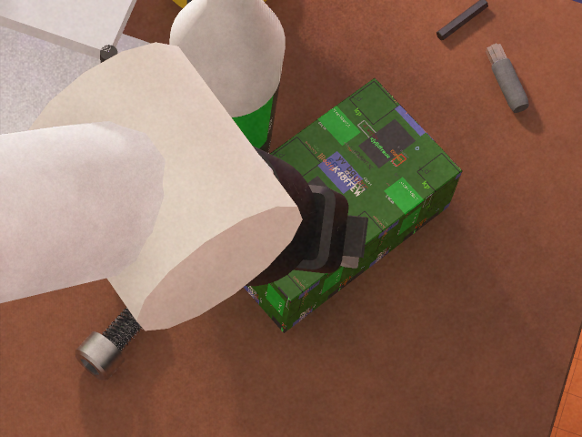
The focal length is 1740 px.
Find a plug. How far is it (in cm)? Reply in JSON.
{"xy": [507, 78], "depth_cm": 134.7}
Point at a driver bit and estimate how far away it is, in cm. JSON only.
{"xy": [462, 19], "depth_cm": 137.3}
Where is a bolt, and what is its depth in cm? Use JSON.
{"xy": [107, 346], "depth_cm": 121.5}
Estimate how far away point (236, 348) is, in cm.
125.4
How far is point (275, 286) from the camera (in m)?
1.21
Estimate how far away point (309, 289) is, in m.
1.22
